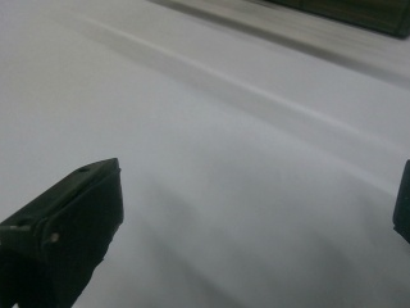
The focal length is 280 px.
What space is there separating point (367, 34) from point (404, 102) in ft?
0.229

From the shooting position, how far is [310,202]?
0.410ft

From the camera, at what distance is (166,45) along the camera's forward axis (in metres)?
0.214

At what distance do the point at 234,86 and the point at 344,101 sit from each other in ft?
0.218

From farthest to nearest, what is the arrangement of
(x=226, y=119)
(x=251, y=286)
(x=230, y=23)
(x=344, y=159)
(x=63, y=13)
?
(x=63, y=13)
(x=230, y=23)
(x=226, y=119)
(x=344, y=159)
(x=251, y=286)

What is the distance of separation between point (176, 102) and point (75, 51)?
0.351 ft

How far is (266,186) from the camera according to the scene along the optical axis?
5.23 inches

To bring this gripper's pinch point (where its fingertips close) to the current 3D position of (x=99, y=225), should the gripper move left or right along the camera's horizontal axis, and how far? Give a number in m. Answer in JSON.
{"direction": "left", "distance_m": 0.047}

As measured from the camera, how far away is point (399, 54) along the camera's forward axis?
174 millimetres

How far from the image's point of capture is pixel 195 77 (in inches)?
7.38

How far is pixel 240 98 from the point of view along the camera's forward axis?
0.559ft

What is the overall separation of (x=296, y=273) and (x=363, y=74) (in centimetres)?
13.2

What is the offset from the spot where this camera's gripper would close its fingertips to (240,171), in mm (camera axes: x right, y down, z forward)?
(-1, 2, 29)

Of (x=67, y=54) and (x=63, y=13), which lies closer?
(x=67, y=54)

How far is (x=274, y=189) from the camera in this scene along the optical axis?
0.431 feet

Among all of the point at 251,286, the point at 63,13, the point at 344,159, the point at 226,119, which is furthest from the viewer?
the point at 63,13

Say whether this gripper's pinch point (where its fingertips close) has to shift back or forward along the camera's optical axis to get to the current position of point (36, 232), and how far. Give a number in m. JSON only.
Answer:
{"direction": "back", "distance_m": 0.054}

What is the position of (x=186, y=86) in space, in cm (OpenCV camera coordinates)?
(-1.2, -4.4, 18.4)

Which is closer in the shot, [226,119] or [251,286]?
[251,286]

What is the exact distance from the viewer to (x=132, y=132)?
166mm

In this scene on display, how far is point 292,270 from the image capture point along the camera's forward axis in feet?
0.359

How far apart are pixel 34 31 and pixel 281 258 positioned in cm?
27.1

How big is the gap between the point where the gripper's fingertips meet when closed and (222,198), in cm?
2.8

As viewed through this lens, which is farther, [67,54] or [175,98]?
[67,54]

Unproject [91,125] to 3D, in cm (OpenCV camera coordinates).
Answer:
(-6.8, -1.7, 17.5)

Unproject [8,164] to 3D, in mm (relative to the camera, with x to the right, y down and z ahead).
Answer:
(-110, 6, 166)
